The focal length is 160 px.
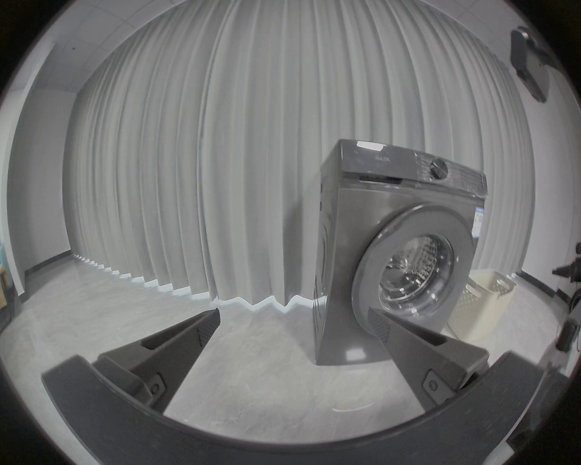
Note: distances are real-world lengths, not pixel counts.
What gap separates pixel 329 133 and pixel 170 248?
120.8 centimetres

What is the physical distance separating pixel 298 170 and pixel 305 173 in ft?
0.140

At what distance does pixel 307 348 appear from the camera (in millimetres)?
646

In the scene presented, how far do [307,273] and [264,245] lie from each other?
302mm

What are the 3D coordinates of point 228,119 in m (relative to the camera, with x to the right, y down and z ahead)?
(-0.328, -0.608, 0.705)

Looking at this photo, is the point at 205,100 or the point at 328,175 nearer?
the point at 328,175

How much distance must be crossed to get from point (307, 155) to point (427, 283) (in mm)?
805

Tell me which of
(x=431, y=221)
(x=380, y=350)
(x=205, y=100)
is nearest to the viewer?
(x=431, y=221)

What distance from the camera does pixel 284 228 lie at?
0.798 metres

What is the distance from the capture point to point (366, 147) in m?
0.332

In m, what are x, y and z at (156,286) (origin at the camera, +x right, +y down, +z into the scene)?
(-1.095, 0.456, 1.014)

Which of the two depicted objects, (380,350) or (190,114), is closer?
(380,350)

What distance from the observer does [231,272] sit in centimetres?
93.4

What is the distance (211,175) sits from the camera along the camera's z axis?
0.765 m

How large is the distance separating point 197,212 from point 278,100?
2.469 ft

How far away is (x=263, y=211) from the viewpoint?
810 millimetres

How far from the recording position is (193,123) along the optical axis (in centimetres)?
70.6

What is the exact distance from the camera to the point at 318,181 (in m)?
0.778

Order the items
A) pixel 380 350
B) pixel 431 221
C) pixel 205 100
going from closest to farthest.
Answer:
1. pixel 431 221
2. pixel 380 350
3. pixel 205 100

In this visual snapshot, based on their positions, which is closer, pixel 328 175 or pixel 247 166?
pixel 328 175

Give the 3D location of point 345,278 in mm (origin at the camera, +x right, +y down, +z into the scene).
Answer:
(159, 134, 419)

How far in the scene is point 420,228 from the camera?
0.369m

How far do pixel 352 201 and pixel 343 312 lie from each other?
13.32 inches
